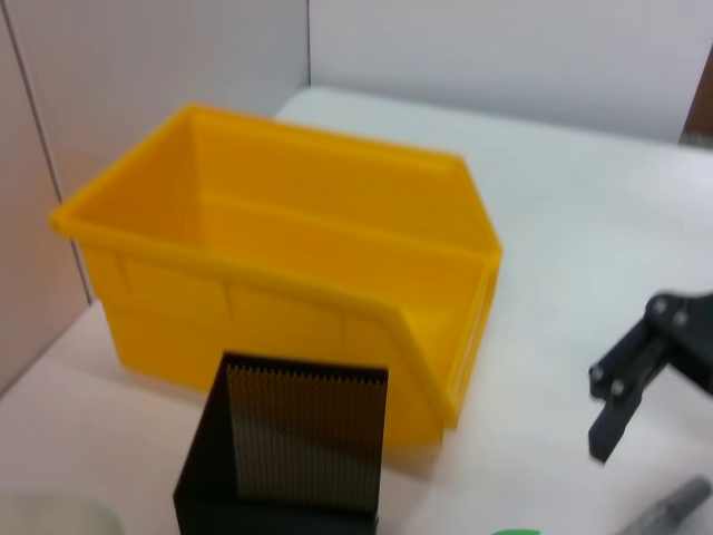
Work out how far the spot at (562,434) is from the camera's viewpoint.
I'd say 404 mm.
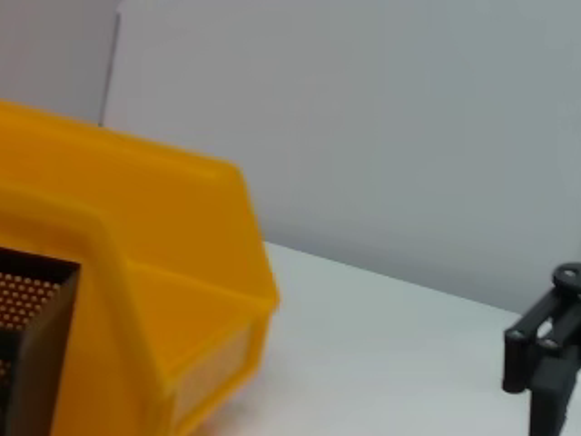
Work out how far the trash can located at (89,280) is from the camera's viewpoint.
I'd say 425 mm.
